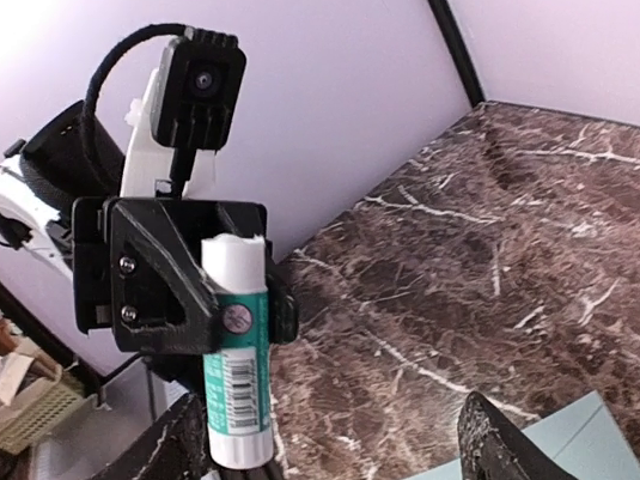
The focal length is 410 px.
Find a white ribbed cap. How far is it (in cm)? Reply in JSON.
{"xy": [230, 257], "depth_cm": 12.5}
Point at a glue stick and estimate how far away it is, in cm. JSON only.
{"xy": [236, 371], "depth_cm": 12.2}
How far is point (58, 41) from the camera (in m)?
0.503
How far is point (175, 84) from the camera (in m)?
0.161
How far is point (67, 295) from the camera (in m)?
0.620
